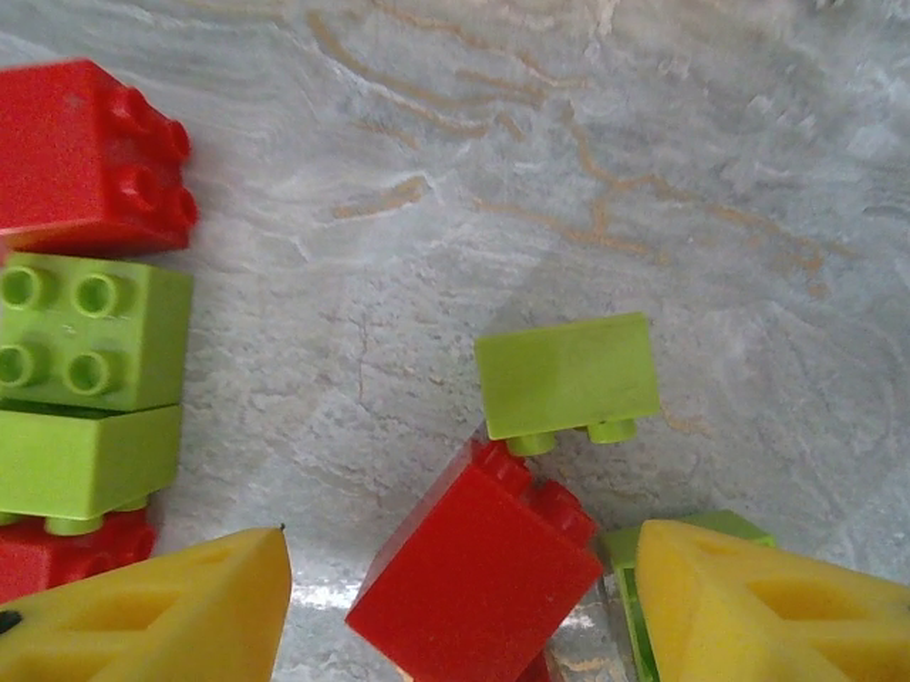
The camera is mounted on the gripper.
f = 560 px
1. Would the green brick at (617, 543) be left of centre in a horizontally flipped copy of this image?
yes
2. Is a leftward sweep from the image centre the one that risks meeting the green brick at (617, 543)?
no
